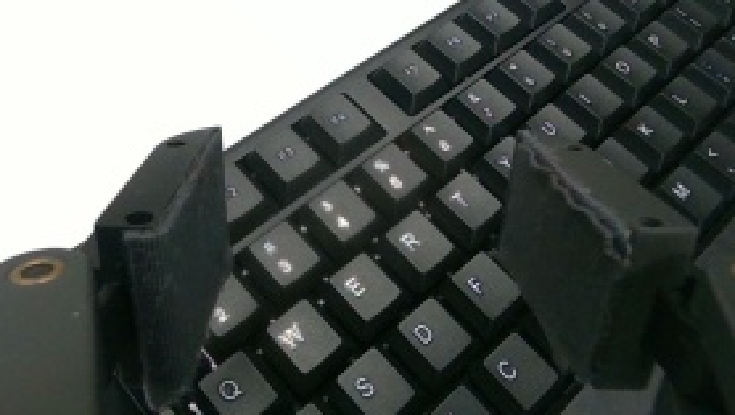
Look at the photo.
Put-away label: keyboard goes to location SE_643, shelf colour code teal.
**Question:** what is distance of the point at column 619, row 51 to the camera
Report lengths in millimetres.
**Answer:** about 187 mm

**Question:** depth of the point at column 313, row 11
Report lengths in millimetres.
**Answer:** about 213 mm

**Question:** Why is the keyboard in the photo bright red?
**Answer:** The keyboard isn't red; it is black.

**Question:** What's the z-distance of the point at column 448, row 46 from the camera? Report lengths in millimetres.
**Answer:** about 180 mm

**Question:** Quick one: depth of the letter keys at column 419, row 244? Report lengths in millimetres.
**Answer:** about 145 mm

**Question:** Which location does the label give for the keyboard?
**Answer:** SE_643

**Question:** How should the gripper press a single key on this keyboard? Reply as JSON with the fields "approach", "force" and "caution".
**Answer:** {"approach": "close the jaws and come straight down on the middle of the key", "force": "light", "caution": "avoid touching the neighbouring keys"}

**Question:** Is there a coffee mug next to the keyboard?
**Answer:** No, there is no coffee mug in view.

